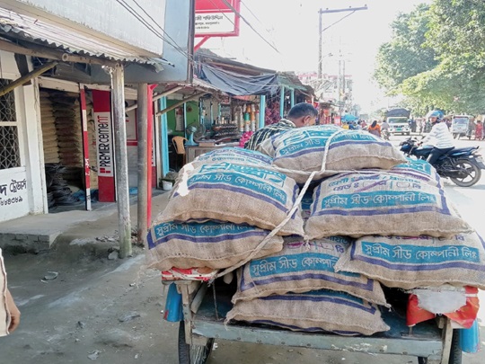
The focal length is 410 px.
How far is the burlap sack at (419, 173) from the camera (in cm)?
242.0
